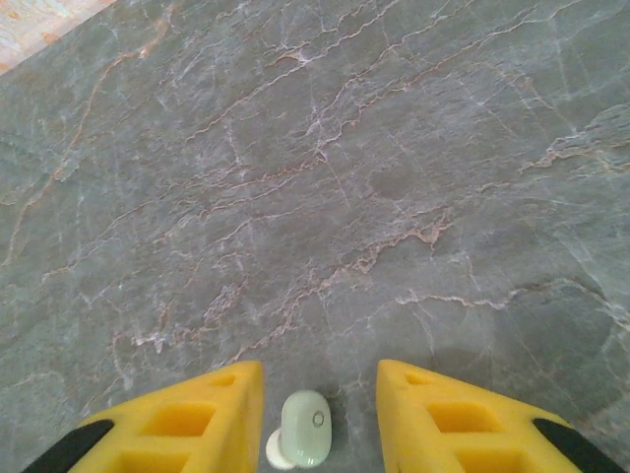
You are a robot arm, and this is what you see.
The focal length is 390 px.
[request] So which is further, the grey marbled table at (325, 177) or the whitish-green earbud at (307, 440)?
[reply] The more distant is the grey marbled table.
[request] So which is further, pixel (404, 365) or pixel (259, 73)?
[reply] The more distant is pixel (259, 73).
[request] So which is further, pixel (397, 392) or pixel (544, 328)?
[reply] The more distant is pixel (544, 328).
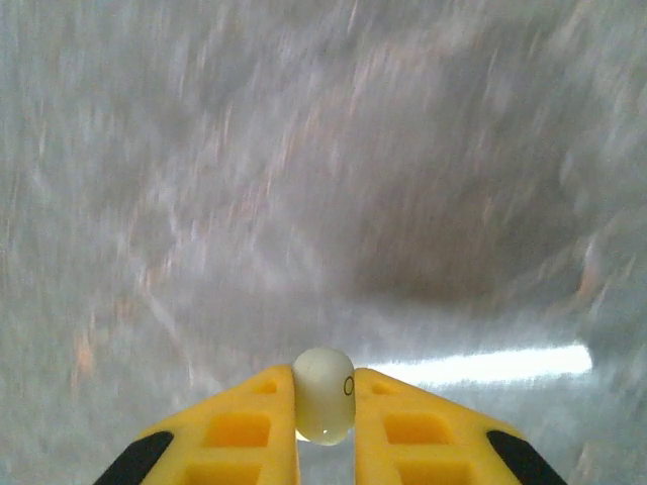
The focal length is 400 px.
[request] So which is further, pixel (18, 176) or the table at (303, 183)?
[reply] The more distant is pixel (18, 176).
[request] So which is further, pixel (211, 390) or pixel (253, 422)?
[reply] The more distant is pixel (211, 390).
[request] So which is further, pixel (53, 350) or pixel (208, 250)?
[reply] The more distant is pixel (53, 350).
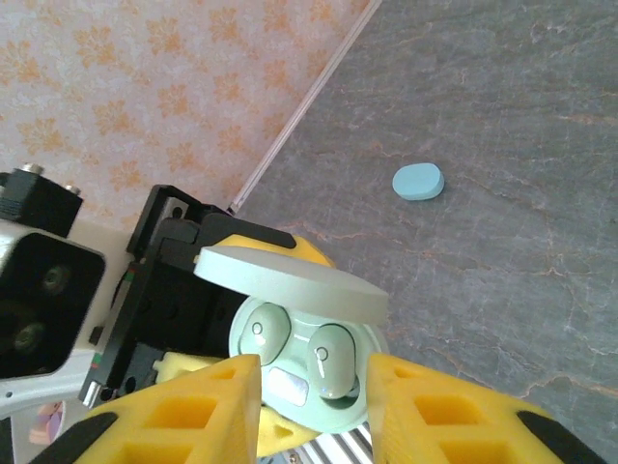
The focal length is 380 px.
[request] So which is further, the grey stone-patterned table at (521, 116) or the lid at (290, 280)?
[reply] The more distant is the grey stone-patterned table.
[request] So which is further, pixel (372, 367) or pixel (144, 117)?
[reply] The more distant is pixel (144, 117).
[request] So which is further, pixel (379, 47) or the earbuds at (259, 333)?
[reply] The more distant is pixel (379, 47).
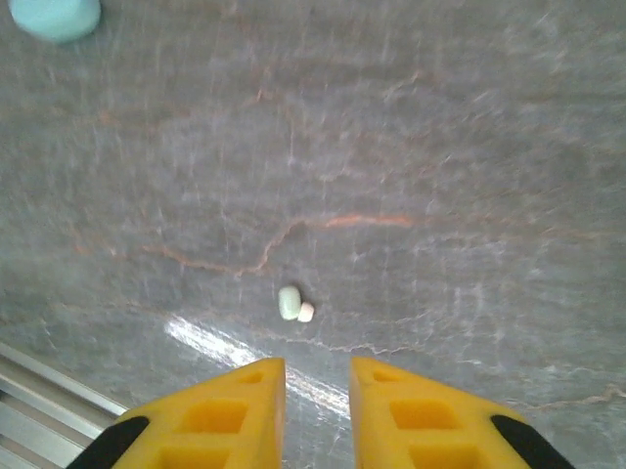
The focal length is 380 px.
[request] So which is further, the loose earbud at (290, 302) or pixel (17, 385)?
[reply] The more distant is pixel (17, 385).
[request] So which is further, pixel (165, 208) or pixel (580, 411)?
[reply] The more distant is pixel (165, 208).
